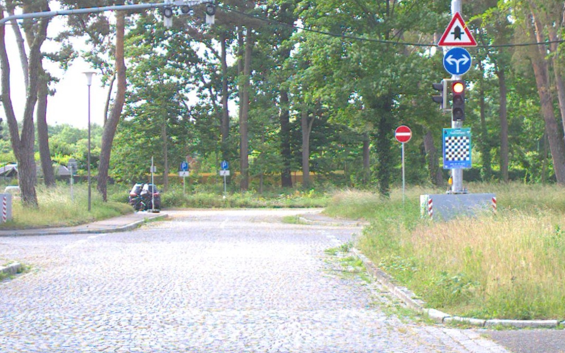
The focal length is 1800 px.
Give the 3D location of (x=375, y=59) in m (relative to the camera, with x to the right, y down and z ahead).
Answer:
(3.36, -4.23, 65.57)

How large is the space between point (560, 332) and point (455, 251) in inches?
222

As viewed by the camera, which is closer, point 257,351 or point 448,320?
point 257,351

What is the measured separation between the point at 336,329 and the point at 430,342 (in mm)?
1173

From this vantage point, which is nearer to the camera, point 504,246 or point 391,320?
point 391,320

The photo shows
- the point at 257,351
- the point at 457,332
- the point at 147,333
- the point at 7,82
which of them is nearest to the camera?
the point at 257,351

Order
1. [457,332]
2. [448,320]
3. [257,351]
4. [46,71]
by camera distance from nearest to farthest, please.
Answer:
[257,351], [457,332], [448,320], [46,71]

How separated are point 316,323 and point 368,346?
2.77m

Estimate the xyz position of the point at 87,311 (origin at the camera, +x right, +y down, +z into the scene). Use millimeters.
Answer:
(-2255, 1546, 20771)

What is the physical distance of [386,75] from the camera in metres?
66.6

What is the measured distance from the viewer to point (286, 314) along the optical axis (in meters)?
19.7

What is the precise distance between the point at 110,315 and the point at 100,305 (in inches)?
77.9

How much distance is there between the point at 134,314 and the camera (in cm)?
1970

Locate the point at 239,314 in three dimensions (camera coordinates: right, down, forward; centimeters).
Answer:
(-46, 148, 1952)

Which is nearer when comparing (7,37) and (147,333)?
(147,333)

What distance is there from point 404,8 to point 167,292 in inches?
1839

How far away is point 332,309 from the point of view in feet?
68.8

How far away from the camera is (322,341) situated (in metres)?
16.6

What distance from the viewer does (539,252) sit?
22.5 meters

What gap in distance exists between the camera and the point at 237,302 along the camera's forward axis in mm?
21616

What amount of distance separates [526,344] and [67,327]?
468 centimetres

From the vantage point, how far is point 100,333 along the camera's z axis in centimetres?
1752

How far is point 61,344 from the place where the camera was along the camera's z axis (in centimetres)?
1617
